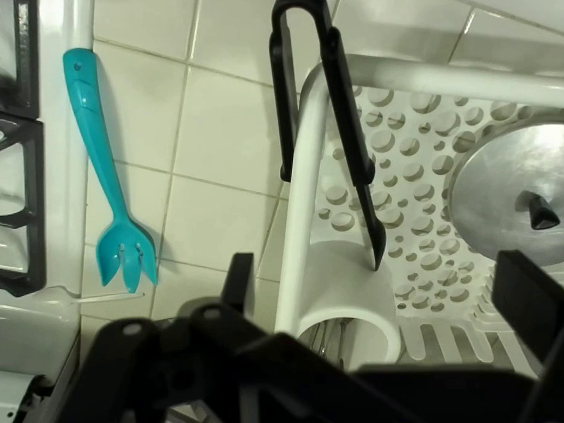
**Find the distance between pixel (390, 214) and the camera. Report lengths in millimeters. Number only.**
475

**Checking: how far is the stove at (65, 171) from my camera right now? Report lengths in millimeters. Number only.**
459

**Need depth of the turquoise serving fork at (97, 141) from the camera. Report lengths in millimeters. Number only.**
416

**Find the real distance, not the image one, between pixel (556, 119) and the dish rack at (299, 203). Report lengths in millimeters. Number only.**
246

**Quick one: depth of the dish rack at (299, 203)? Report lengths in millimeters. Number only.**
312

